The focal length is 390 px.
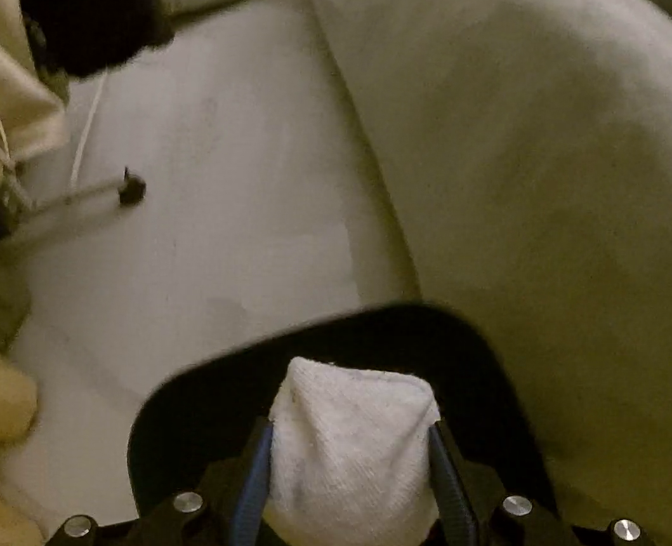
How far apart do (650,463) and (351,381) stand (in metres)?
0.169

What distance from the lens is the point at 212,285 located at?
0.513 m

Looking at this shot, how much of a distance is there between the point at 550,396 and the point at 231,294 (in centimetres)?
40.8

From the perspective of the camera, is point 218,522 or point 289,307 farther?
point 289,307

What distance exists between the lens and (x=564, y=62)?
194mm

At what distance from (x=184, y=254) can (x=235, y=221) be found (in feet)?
0.290

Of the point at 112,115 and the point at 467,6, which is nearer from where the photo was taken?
the point at 467,6

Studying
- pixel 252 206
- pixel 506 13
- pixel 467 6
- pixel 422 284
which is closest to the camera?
pixel 506 13

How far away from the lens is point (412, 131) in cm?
40.3

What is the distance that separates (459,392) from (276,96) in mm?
679

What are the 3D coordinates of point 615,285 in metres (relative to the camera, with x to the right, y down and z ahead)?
(0.148, 0.001, 0.169)

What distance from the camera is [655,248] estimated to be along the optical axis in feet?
0.475

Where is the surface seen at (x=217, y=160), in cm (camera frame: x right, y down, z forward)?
(-19.8, -19.4, 62.3)

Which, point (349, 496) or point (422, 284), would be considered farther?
point (422, 284)

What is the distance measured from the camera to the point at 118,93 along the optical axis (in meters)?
0.724

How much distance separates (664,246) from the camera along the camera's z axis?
0.458 ft

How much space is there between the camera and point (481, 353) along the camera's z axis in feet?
0.661

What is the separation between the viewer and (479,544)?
58 millimetres

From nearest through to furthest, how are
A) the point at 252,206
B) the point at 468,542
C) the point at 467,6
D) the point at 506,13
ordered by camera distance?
the point at 468,542, the point at 506,13, the point at 467,6, the point at 252,206

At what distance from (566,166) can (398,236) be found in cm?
36.4

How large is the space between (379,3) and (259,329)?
482 millimetres

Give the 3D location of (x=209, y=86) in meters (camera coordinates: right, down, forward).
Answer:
(-0.265, -0.403, 0.730)

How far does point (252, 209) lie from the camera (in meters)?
0.576
